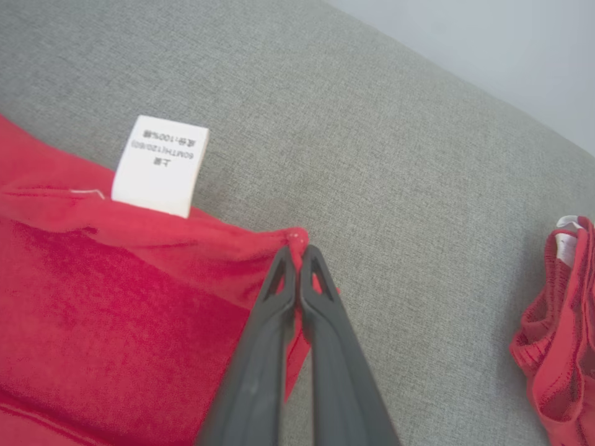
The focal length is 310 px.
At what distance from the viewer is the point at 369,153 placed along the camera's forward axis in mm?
214

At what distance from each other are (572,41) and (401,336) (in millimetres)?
426

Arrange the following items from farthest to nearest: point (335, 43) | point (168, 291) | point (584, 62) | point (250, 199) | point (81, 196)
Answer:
point (584, 62) > point (335, 43) > point (250, 199) > point (168, 291) > point (81, 196)

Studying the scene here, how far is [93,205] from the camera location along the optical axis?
12.2cm

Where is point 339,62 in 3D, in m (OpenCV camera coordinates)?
(0.034, -0.128, 0.248)

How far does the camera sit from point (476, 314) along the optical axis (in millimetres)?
185

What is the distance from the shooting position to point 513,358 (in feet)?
0.590

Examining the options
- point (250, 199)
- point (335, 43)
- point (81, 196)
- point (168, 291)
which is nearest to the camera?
point (81, 196)

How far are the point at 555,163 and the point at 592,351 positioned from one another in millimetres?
203

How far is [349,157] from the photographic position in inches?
8.20

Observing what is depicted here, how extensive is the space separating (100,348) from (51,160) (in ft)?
0.275

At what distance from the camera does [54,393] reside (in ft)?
0.405

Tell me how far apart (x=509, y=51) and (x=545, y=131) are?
0.466 feet

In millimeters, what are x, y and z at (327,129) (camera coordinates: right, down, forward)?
(21, -64, 213)

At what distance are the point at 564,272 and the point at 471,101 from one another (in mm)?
176

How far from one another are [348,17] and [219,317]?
0.294m

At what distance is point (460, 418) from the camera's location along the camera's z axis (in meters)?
0.159

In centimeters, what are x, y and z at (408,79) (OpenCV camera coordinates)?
(9.5, -12.3, 26.4)

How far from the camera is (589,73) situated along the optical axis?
36.2 centimetres

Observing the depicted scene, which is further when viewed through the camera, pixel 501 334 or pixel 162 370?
pixel 501 334

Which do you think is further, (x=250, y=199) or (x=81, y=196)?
(x=250, y=199)

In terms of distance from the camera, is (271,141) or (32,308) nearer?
(32,308)

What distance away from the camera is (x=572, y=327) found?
15.3cm
